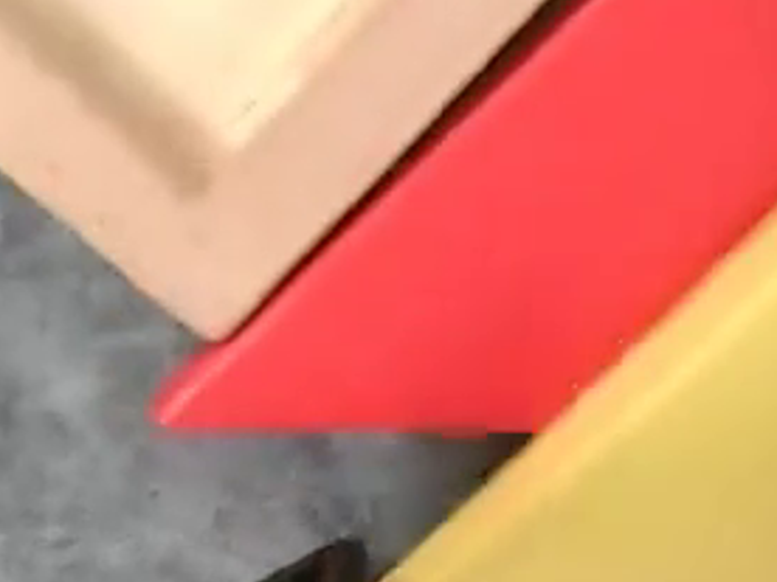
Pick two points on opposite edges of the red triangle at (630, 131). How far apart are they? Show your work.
True span ≈ 2.5 cm
Edges: (542, 40), (733, 239)
Span in pixels = √((733 − 542)² + (239 − 40)²) = 276 px
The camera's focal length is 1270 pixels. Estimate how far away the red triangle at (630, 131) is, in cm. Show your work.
Distance from the camera = focal length × true span / span in pixels = 1270 × 2.5 / 276 = 11.5 cm
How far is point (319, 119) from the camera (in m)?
0.112
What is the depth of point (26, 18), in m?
0.111
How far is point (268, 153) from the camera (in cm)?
11.2
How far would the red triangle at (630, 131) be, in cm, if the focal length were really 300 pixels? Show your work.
Distance from the camera = focal length × true span / span in pixels = 300 × 2.5 / 276 = 2.7 cm
